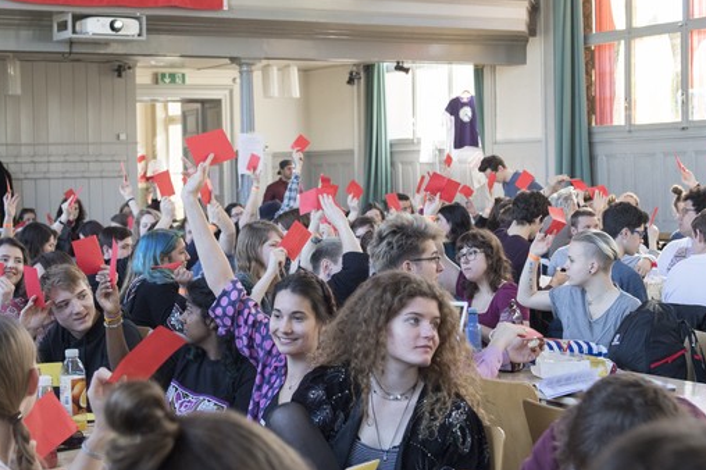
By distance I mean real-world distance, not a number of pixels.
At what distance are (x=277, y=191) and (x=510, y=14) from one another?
11.7 ft

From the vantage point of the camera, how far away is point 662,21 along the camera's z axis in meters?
12.5

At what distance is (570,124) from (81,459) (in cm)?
1146

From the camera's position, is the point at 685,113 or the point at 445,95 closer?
the point at 685,113

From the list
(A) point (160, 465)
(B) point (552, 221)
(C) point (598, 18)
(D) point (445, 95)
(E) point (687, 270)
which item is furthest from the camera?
(D) point (445, 95)

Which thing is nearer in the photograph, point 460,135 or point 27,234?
point 27,234

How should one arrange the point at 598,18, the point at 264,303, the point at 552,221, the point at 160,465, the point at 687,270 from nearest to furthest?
the point at 160,465 < the point at 264,303 < the point at 687,270 < the point at 552,221 < the point at 598,18

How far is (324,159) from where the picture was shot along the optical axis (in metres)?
17.4

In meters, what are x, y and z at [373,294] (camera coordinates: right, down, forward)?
(0.06, 0.18, 3.19)

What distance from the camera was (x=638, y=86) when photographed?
1286cm

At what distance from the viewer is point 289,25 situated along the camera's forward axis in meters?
12.2

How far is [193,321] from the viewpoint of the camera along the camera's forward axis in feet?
12.4

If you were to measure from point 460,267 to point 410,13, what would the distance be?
7.52 meters

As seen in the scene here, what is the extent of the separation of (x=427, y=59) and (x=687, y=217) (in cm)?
640

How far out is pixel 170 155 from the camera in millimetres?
19105

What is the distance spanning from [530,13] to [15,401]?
12.1 meters

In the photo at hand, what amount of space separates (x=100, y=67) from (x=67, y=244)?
6.95 metres

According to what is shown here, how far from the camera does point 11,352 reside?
2.17 metres

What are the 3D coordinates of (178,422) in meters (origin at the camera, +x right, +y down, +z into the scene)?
(-0.22, 0.23, 1.33)

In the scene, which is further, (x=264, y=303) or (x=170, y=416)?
(x=264, y=303)

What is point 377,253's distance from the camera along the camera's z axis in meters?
4.65

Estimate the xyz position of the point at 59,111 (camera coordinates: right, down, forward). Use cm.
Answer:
(-414, -173, 1480)

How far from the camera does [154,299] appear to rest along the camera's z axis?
190 inches
